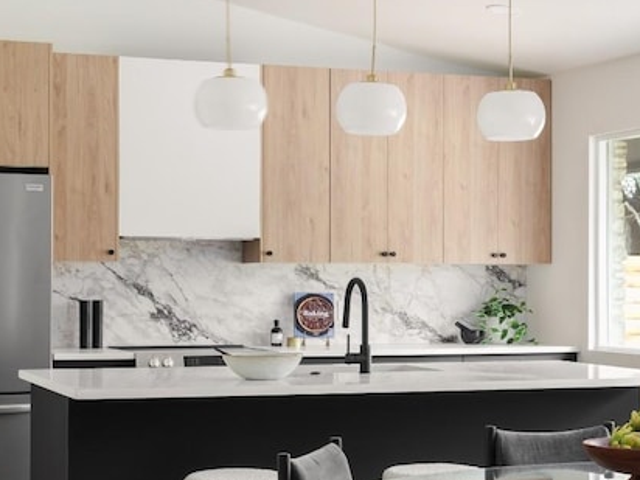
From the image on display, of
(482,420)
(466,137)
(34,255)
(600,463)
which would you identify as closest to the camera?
(600,463)

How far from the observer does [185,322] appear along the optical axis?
23.9 feet

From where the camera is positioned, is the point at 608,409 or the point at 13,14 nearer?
the point at 608,409

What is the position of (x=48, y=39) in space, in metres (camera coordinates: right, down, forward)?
(-1.43, -1.05, 7.07)

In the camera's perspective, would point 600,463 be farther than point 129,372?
No

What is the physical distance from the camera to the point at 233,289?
7.40m

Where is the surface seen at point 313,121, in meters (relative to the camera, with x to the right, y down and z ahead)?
(-0.04, -0.64, 7.20)

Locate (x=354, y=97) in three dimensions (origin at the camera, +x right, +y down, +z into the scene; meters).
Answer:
(0.12, -0.49, 4.59)

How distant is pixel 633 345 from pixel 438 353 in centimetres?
106

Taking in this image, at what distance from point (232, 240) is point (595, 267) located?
6.63 ft

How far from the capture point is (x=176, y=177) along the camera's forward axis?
6918 millimetres

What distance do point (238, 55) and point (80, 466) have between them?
3541 millimetres

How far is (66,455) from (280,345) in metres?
2.90

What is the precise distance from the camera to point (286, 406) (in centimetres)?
470

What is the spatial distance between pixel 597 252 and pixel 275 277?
1.80 metres

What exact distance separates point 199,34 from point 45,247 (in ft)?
5.48

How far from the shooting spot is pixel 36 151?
6.45 m

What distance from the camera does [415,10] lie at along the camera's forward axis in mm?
6808

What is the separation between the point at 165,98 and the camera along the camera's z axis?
689 centimetres

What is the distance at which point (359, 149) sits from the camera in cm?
728

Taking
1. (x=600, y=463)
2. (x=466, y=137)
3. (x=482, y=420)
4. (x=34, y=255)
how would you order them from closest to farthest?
(x=600, y=463), (x=482, y=420), (x=34, y=255), (x=466, y=137)

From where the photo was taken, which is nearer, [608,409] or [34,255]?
[608,409]

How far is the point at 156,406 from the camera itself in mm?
4547
